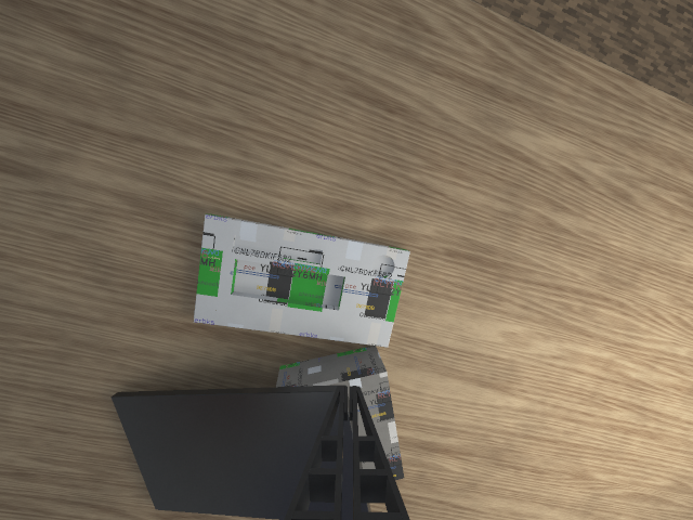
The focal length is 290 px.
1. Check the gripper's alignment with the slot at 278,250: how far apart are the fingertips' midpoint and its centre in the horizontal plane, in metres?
About 0.064 metres
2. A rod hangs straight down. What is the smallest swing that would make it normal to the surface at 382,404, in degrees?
About 0 deg
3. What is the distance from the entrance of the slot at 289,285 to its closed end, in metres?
About 0.011 metres
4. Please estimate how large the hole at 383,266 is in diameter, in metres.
About 0.024 metres
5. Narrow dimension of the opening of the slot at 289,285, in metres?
About 0.036 metres
